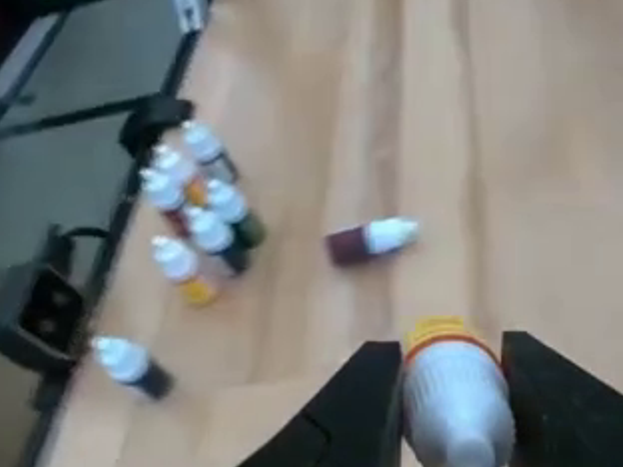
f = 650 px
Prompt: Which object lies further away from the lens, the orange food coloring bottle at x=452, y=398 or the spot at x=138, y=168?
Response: spot at x=138, y=168

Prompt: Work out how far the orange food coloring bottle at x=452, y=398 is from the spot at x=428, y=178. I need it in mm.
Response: 294

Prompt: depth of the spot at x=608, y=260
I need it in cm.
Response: 29.3

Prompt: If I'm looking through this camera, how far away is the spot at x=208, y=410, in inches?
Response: 12.9

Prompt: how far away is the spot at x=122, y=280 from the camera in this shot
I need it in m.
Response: 0.412

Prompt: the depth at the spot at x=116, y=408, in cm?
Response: 34.9

